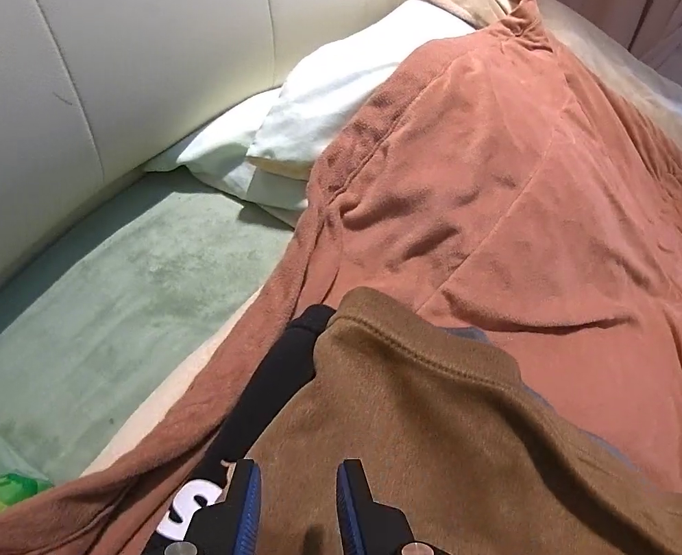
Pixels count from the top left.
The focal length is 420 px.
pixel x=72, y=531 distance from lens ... 140 mm
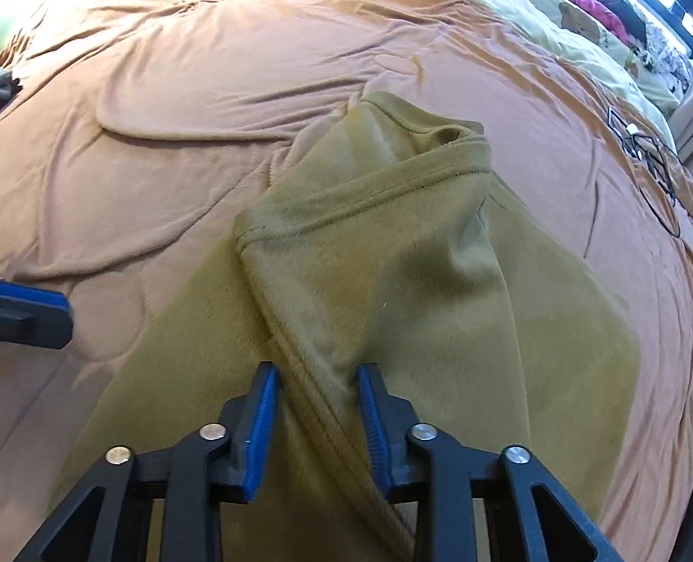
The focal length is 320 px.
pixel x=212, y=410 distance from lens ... 101 mm
